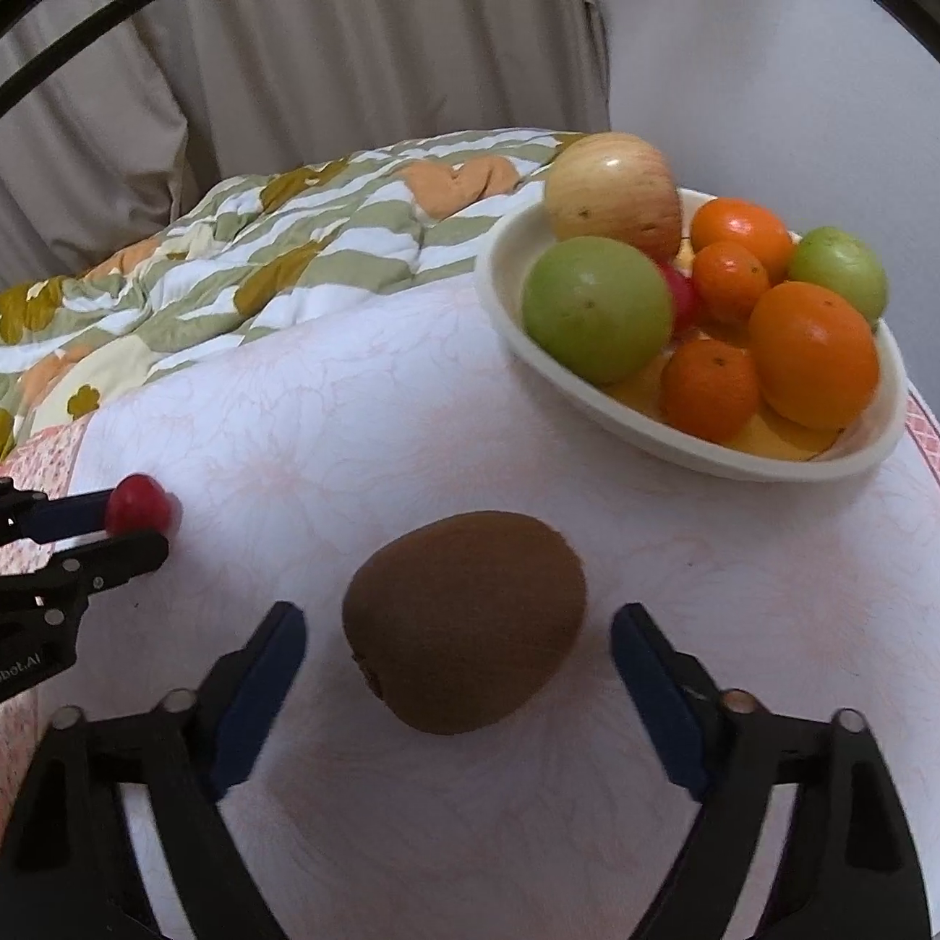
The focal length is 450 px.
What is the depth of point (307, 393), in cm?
18.9
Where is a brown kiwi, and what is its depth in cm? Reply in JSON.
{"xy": [460, 618], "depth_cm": 9.4}
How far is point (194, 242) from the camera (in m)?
0.72
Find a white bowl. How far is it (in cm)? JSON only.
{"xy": [520, 236], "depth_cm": 18.4}
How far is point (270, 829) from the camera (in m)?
0.10
